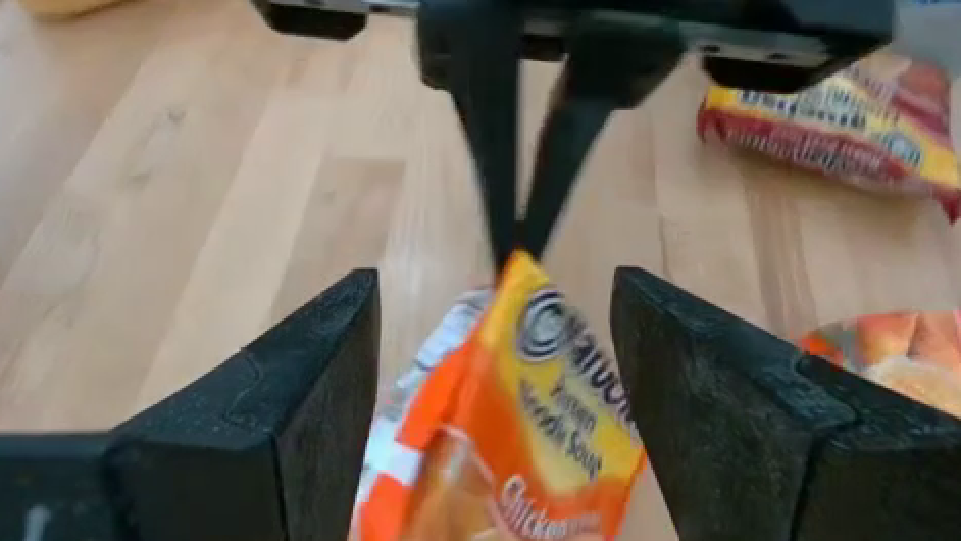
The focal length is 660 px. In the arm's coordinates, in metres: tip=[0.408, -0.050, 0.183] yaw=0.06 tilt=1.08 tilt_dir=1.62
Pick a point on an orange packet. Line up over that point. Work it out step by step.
Orange packet: at (509, 462)
Where the gripper would land: (479, 466)
Offset right in the picture ≈ 0.008 m
Offset up in the picture ≈ 0.006 m
Picture right, in the arm's axes = (cos(yaw), sin(yaw)) = (cos(0.06), sin(0.06)) = (0.998, 0.060)
Picture up, in the arm's axes = (-sin(yaw), cos(yaw)) = (-0.060, 0.998)
Move = offset right × picture right + offset up × picture up = 0.008 × (0.998, 0.060) + 0.006 × (-0.060, 0.998) = (0.008, 0.006) m
New position = tip + move = (0.408, -0.050) + (0.008, 0.006) = (0.416, -0.044) m
Distance to move = √(0.008² + 0.006²) = 0.010 m
Already lined up (within 0.02 m)? 0.010 < 0.02, so yes
